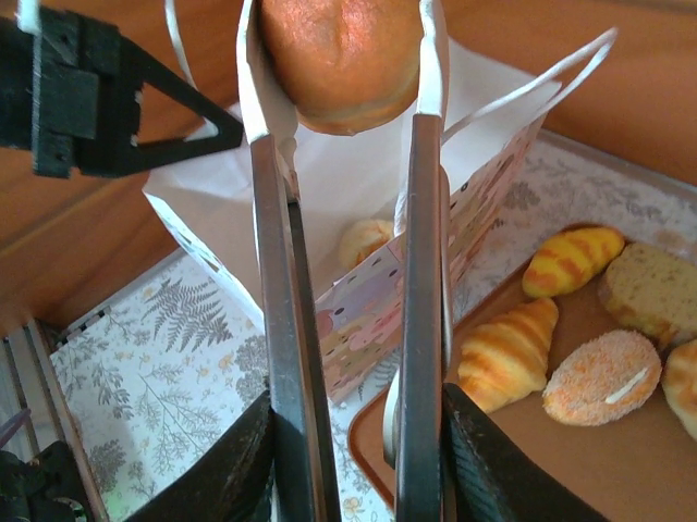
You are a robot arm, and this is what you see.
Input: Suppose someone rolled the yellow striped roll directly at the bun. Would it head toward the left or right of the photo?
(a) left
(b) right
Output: a
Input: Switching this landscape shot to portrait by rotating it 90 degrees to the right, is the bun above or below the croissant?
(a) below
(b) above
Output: b
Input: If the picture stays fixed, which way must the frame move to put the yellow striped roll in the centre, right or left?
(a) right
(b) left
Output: a
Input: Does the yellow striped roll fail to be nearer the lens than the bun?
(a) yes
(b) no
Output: a
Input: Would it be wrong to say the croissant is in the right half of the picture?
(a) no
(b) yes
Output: a
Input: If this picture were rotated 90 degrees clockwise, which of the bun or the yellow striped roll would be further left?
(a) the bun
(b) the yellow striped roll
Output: b
